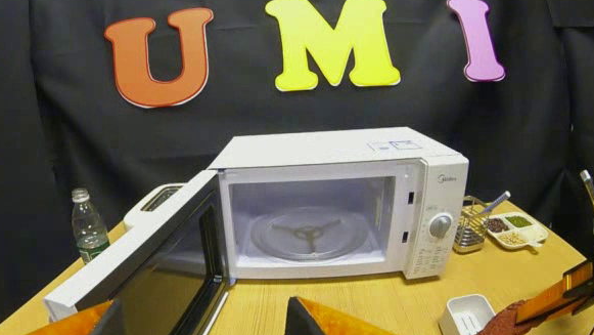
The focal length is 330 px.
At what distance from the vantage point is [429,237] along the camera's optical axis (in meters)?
0.483

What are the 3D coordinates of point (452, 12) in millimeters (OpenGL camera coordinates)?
(497, 496, -795)

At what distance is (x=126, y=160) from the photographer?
781 mm

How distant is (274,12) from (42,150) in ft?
2.502

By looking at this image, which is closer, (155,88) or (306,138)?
(306,138)

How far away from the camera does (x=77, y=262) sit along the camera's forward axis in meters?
0.548

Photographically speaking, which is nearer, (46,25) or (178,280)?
(178,280)

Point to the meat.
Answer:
[491, 328]

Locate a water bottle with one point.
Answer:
[90,226]

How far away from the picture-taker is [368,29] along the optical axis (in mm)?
812

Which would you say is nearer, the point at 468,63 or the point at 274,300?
the point at 274,300

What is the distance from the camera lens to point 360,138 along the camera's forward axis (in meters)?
0.622

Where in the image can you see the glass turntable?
[309,234]

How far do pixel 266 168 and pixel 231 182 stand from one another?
5.6cm

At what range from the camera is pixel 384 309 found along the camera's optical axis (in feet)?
1.483

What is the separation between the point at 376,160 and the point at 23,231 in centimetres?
86.7

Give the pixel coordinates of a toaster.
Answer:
[155, 200]

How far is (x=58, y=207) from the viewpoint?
0.738 m

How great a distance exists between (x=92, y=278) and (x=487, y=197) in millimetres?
1053

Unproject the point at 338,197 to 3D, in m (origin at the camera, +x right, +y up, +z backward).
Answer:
(0.095, -0.074, -0.726)

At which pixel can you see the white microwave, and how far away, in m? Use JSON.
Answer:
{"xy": [345, 198], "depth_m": 0.728}

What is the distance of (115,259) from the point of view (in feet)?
0.721
